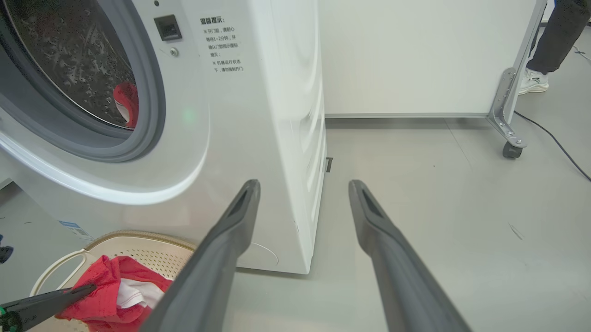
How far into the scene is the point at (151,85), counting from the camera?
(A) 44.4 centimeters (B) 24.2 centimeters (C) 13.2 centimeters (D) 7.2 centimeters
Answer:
(B) 24.2 centimeters
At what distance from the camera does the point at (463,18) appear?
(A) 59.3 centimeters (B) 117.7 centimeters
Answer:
(A) 59.3 centimeters
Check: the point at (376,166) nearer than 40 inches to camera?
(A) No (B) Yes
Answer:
(B) Yes
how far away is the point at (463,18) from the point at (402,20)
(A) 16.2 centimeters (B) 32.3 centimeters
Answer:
(A) 16.2 centimeters
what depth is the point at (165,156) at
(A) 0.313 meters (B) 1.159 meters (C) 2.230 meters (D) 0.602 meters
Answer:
(A) 0.313 meters
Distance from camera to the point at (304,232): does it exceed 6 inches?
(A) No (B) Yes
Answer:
(B) Yes
